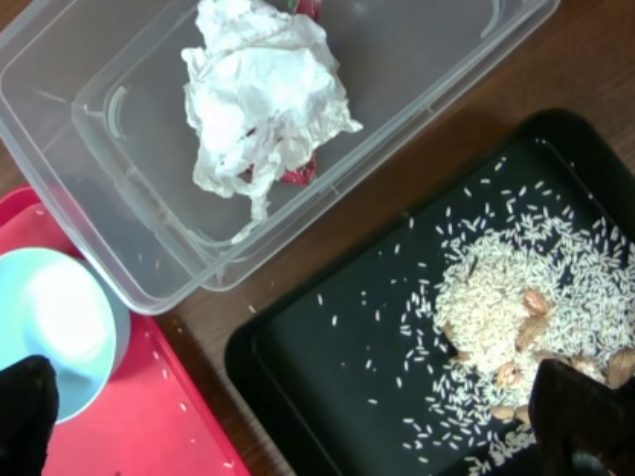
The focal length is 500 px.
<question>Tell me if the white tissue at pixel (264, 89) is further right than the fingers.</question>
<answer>no</answer>
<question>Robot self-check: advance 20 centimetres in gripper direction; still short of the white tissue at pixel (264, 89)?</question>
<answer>yes</answer>
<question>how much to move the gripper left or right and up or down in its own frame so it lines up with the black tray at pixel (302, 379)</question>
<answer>0.6 centimetres right, 19.0 centimetres down</answer>
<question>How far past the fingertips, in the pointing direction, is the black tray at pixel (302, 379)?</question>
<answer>19.4 centimetres</answer>
